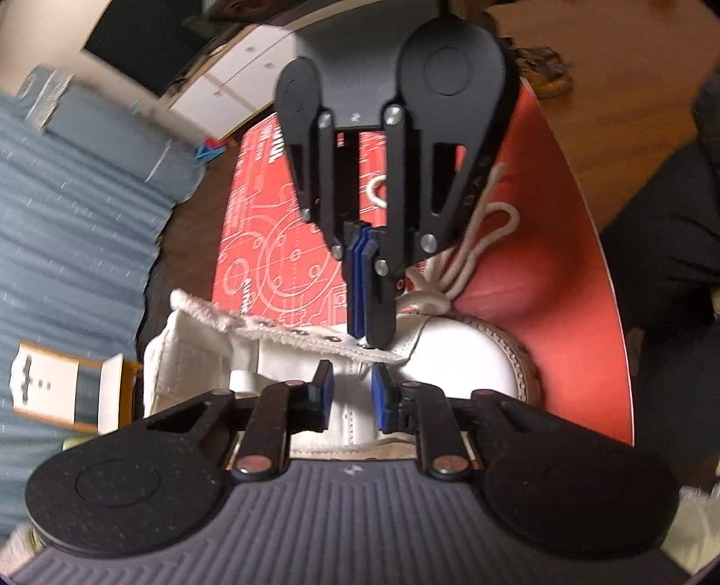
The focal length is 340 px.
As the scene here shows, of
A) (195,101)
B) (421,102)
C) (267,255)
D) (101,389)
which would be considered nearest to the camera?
(421,102)

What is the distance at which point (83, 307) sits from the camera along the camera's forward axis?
168.1cm

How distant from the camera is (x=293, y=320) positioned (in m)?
0.274

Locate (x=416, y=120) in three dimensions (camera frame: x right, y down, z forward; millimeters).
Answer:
(25, -63, 115)

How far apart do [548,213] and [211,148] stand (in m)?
2.559

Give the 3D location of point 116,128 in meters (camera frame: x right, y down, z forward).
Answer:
(-1.607, -1.082, 1.679)

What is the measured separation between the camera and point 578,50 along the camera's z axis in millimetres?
830

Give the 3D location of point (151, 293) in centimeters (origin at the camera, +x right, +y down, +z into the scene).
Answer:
(-145.2, 5.2, 212.7)

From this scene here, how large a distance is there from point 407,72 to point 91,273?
8.105ft

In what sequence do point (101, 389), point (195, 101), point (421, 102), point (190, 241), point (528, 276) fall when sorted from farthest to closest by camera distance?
1. point (190, 241)
2. point (195, 101)
3. point (101, 389)
4. point (528, 276)
5. point (421, 102)

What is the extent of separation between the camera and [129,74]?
1.427 m

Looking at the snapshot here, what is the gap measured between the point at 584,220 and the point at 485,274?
7.6 centimetres

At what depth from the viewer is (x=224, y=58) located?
142.9cm

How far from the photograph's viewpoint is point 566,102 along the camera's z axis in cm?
82.8

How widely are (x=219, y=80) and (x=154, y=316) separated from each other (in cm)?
156.2

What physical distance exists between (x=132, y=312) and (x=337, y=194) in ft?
7.905

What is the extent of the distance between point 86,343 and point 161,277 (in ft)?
2.389

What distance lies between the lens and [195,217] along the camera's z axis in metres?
2.063

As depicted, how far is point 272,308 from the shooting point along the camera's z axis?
29.4 cm

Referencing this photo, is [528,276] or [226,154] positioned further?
[226,154]

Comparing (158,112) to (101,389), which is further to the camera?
(158,112)

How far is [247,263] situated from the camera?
0.337m

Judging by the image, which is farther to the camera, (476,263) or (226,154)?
(226,154)
